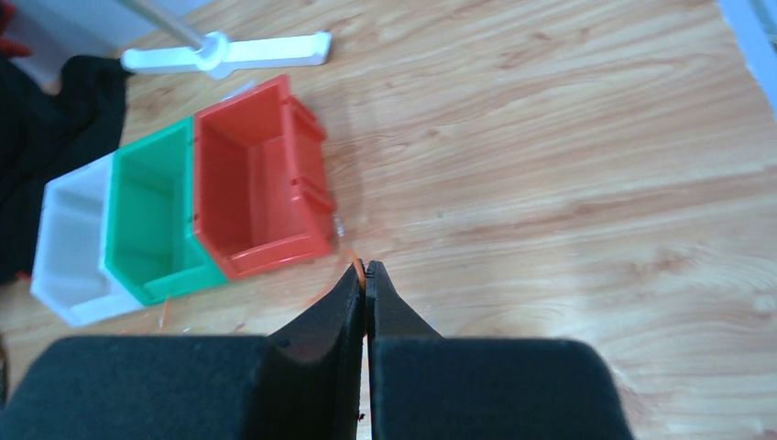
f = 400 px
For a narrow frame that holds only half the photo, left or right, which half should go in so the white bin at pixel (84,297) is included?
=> Left
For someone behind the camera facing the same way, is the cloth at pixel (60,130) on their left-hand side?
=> Yes
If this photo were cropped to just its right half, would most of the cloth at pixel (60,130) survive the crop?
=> No
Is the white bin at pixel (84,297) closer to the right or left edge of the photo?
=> Left
